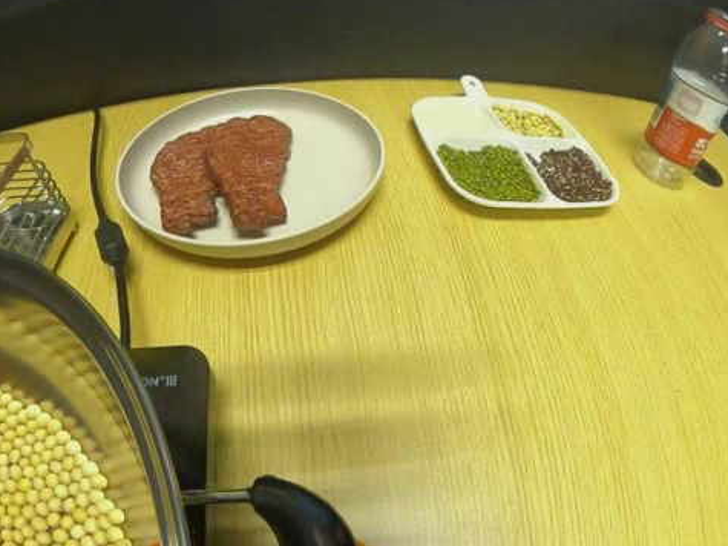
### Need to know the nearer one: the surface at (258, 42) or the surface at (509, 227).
the surface at (509, 227)

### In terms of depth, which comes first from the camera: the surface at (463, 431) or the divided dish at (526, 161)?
the surface at (463, 431)

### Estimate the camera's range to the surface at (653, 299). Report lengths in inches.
12.9 inches

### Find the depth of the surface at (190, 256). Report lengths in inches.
12.9 inches

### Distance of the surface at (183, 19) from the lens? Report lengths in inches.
15.4 inches

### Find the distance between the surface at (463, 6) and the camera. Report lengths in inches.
16.6 inches

